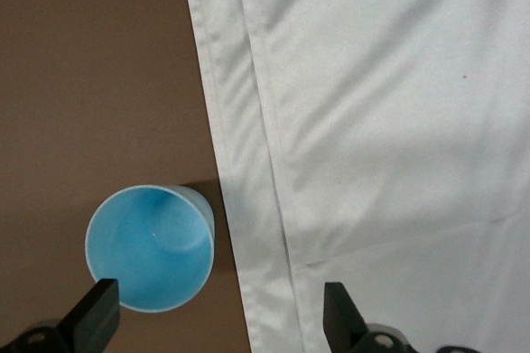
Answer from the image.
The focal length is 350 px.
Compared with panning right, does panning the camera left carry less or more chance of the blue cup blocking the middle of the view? more
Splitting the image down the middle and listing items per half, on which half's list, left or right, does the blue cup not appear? right
